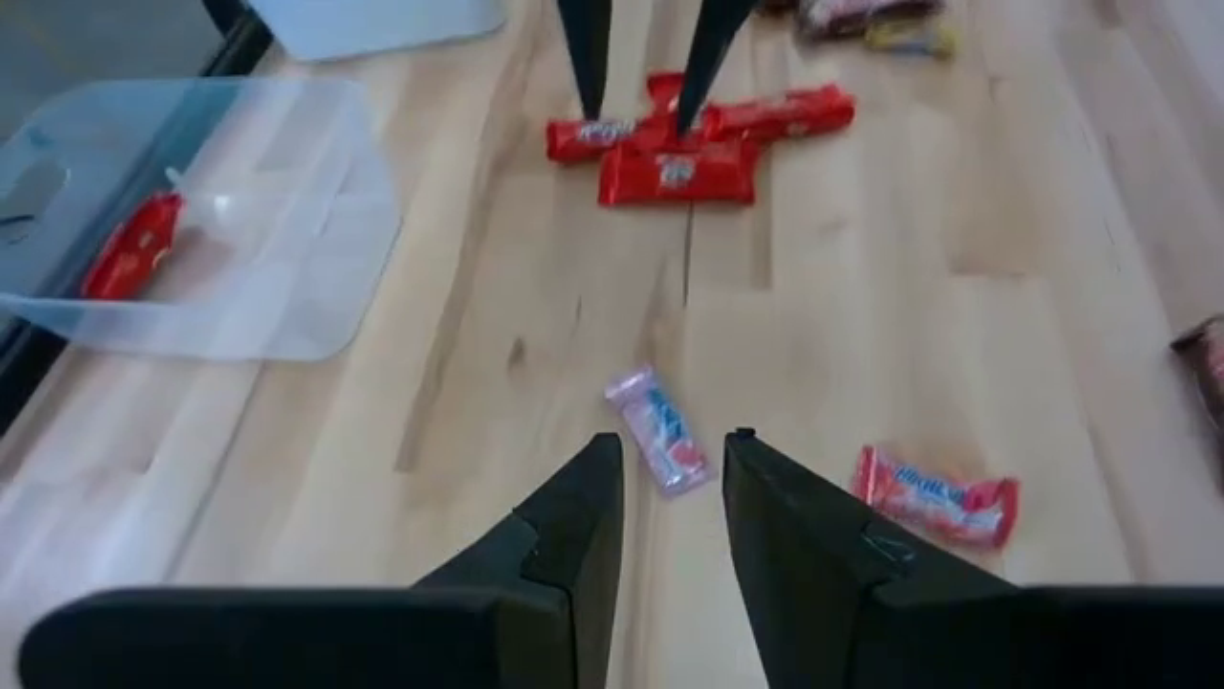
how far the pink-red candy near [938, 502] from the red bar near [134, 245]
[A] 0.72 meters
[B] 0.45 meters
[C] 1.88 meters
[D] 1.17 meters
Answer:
B
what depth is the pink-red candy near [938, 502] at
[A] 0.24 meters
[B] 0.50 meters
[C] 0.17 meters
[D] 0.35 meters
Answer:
A
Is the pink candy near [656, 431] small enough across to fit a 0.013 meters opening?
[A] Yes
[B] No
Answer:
B
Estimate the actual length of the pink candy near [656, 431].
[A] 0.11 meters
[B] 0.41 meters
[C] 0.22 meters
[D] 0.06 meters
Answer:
D
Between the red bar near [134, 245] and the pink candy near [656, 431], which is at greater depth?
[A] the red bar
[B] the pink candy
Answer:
A
